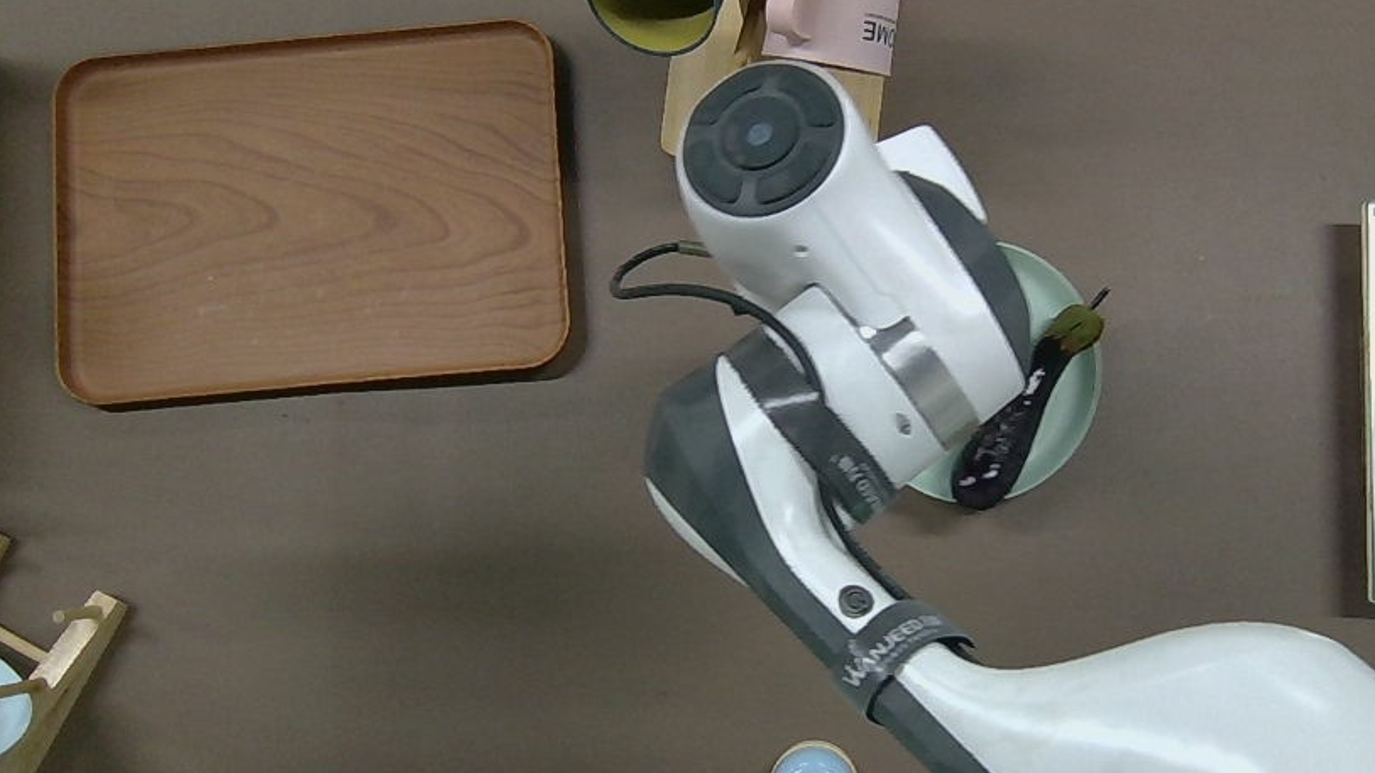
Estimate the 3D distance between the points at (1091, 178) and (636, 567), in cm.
44.7
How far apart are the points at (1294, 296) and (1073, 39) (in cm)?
25.7
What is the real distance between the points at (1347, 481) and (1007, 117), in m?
0.37
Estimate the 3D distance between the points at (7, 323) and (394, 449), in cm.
30.5
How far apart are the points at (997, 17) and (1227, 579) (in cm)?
45.5
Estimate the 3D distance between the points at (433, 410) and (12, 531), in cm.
31.5
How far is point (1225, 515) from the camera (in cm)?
85.0
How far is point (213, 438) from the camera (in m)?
0.84
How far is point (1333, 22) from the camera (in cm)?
88.4
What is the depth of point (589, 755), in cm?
83.6
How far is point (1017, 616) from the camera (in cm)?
84.1
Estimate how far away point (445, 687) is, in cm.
83.9
